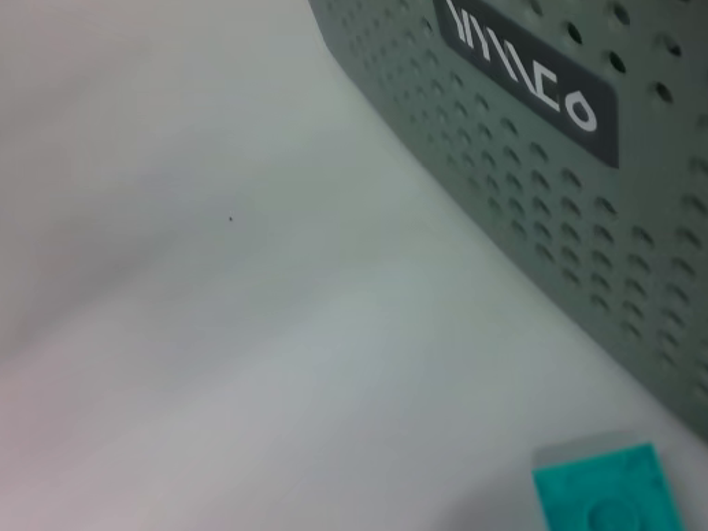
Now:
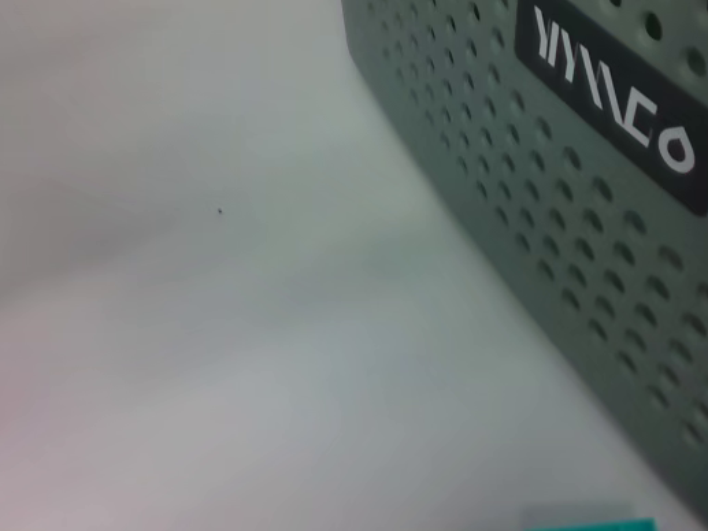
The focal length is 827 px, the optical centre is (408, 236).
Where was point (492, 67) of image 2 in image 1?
[429, 52]
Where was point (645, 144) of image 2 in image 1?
[557, 109]
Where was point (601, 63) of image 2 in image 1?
[506, 41]
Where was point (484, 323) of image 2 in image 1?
[481, 285]
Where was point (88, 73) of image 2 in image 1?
[93, 110]
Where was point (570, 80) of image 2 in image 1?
[488, 58]
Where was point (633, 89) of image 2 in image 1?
[535, 62]
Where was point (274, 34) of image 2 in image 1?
[257, 42]
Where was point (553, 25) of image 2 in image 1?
[463, 11]
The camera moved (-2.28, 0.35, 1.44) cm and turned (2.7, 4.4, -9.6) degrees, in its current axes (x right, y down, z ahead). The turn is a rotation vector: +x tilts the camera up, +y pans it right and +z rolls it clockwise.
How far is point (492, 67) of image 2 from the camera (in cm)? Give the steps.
In image 1: (429, 52)
Lens distortion: small
Corrected for the turn = (429, 52) rotated by (-2.7, -4.4, 9.6) degrees = (393, 93)
Parallax in x = 393 − 492 = -99 px
Pixels from centre = 393 − 408 = -15 px
Depth = (focal length × move right − pixels from centre × move ahead) / parallax = (827 × (-2.28) − (-15) × 1.44) / (-99) = (-1885.56 − (-21.6)) / (-99) = -1863.96 / (-99) = 18.8 cm
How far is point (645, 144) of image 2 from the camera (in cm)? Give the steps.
In image 1: (557, 109)
Lens distortion: small
Corrected for the turn = (557, 109) rotated by (-2.7, -4.4, 9.6) degrees = (507, 171)
Parallax in x = 507 − 645 = -138 px
Pixels from centre = 507 − 408 = 99 px
Depth = (focal length × move right − pixels from centre × move ahead) / parallax = (827 × (-2.28) − 99 × 1.44) / (-138) = (-1885.56 − 142.56) / (-138) = -2028.12 / (-138) = 14.7 cm
